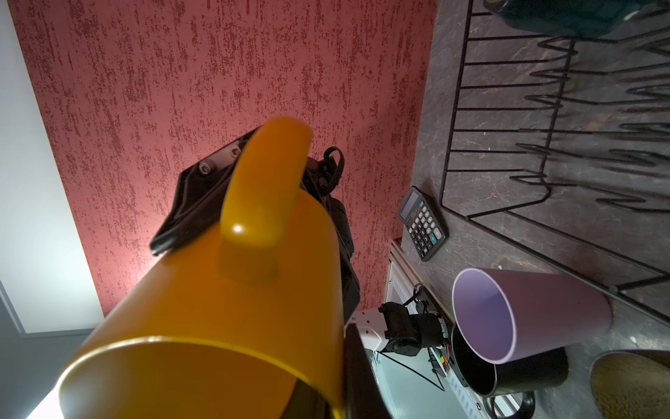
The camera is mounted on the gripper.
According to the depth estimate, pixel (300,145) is 7.9 cm from the camera.
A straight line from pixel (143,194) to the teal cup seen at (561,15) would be 86.1 cm long.
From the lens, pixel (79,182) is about 61.7 cm away.
